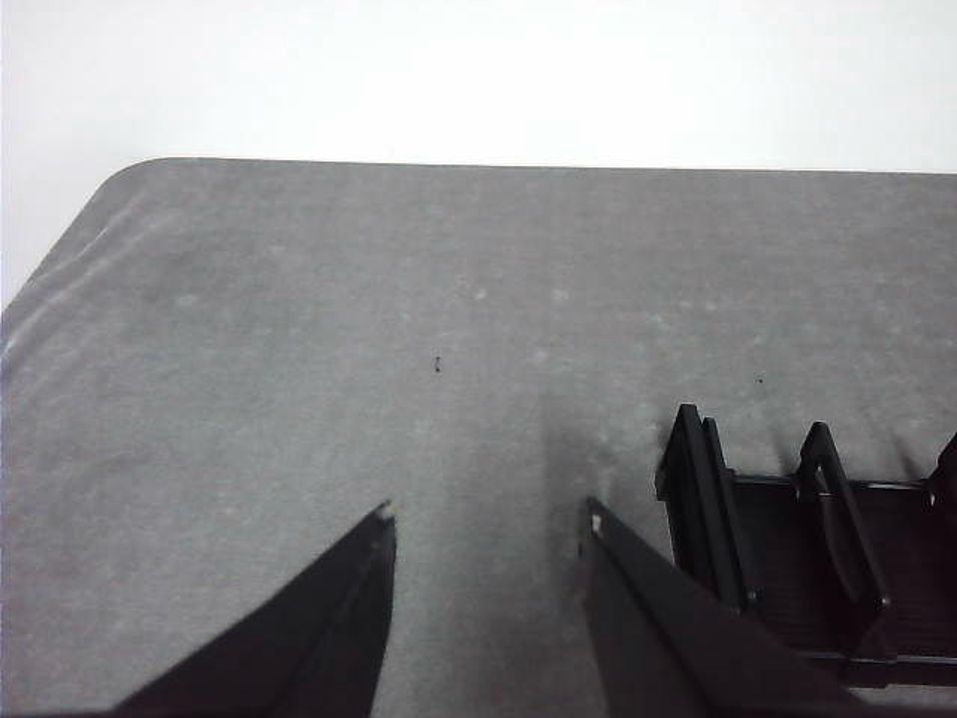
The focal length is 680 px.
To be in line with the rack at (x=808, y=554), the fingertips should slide 184 millimetres to the right.
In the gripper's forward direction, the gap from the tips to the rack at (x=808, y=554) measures 228 millimetres.
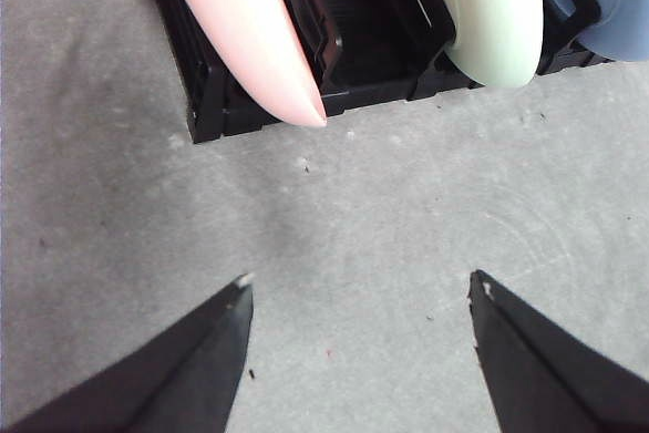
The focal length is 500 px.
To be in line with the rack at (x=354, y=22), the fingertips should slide 7 millimetres to the left.
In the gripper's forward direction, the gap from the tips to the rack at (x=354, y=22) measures 284 millimetres.
